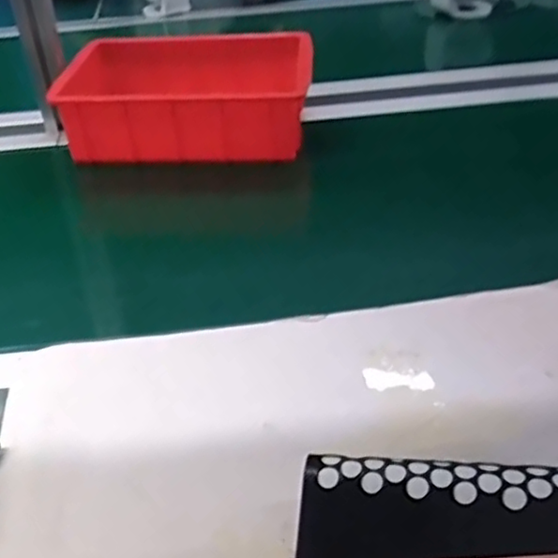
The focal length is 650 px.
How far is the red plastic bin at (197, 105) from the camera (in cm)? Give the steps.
Edge pixels: (47, 98), (306, 96)
True size ≈ 32.3 cm
Size in pixels = sqrt((306 - 47)^2 + (98 - 96)^2) = 259 px
Distance from the camera = focal length * true size / size in pixels = 650 * 32.3 / 259 = 81.1 cm
